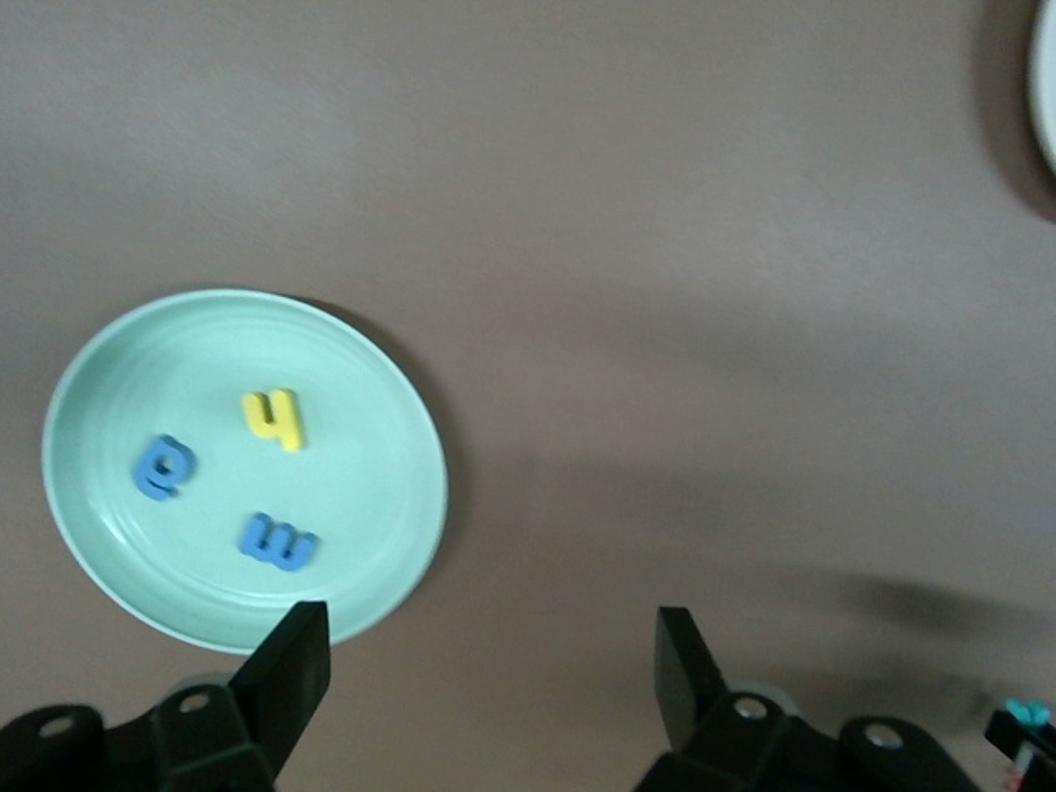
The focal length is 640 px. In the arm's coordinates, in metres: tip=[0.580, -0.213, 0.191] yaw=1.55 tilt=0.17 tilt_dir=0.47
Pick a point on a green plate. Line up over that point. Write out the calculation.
Green plate: at (170, 370)
Where the gripper would land: (484, 431)
Error right in the image: about -0.160 m
Error up in the image: about 0.041 m
Image right, in the arm's axes = (cos(yaw), sin(yaw)) = (cos(1.55), sin(1.55)) = (0.021, 1.000)
Image up, in the arm's axes = (-sin(yaw), cos(yaw)) = (-1.000, 0.021)
Move = error right * image right + error up * image up = -0.160 * (0.021, 1.000) + 0.041 * (-1.000, 0.021) = (-0.044, -0.159) m
New position = tip + move = (0.580, -0.213) + (-0.044, -0.159) = (0.536, -0.372) m
Distance to move = sqrt((-0.044)^2 + (-0.159)^2) = 0.165 m
Lined up to begin with (within 0.02 m)? 0.165 >= 0.02, so no
